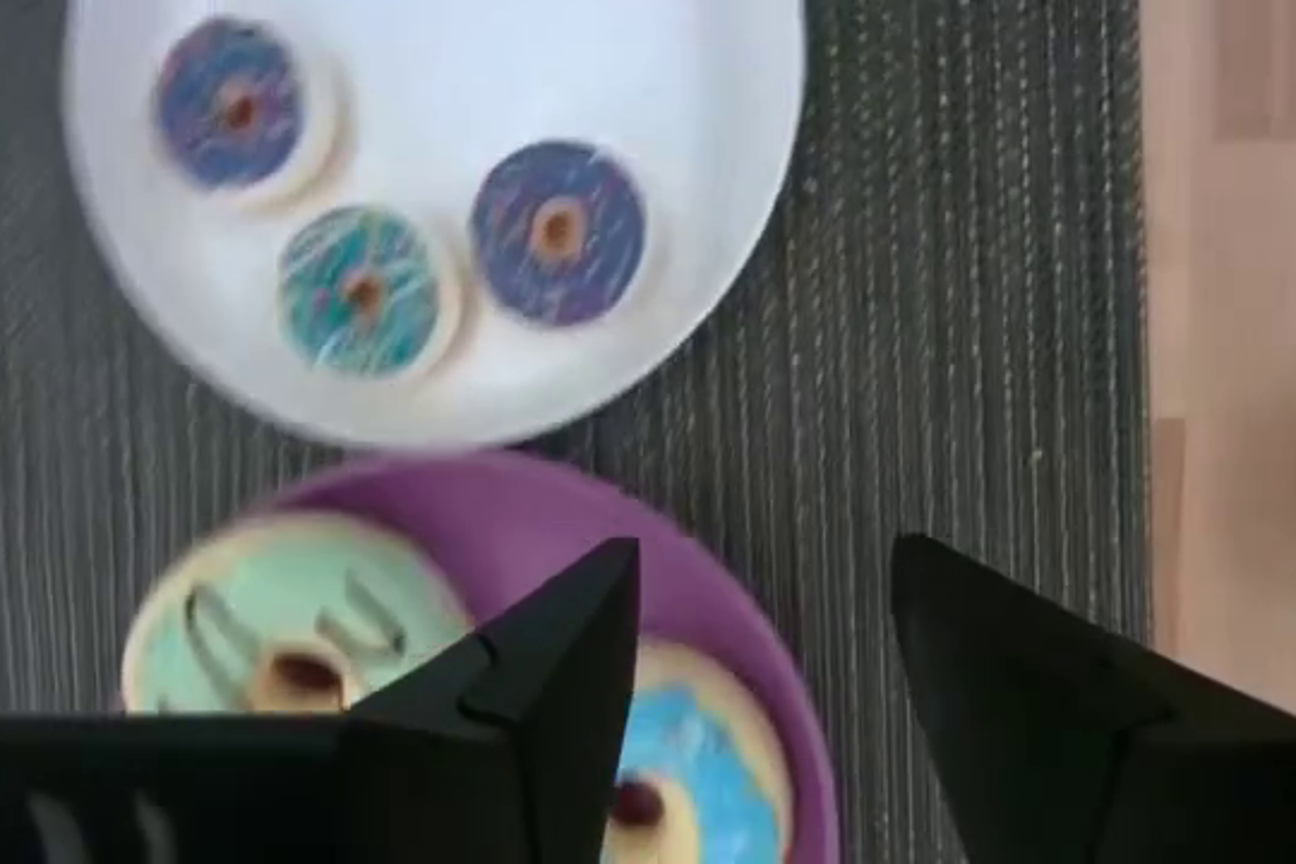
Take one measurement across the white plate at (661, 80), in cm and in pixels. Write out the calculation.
Actual size ≈ 18.1 cm
Edge pixels: (92, 224), (764, 224)
Apparent size = 764 - 92 = 672 px
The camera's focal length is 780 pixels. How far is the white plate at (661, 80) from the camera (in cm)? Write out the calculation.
Distance = focal length · actual size / apparent size = 780 · 18.1 / 672 = 21.0 cm
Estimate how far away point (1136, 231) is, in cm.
20.7
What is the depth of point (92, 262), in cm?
23.3
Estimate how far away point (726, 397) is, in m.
0.217
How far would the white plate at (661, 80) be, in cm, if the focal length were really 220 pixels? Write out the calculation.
Distance = focal length · actual size / apparent size = 220 · 18.1 / 672 = 5.9 cm
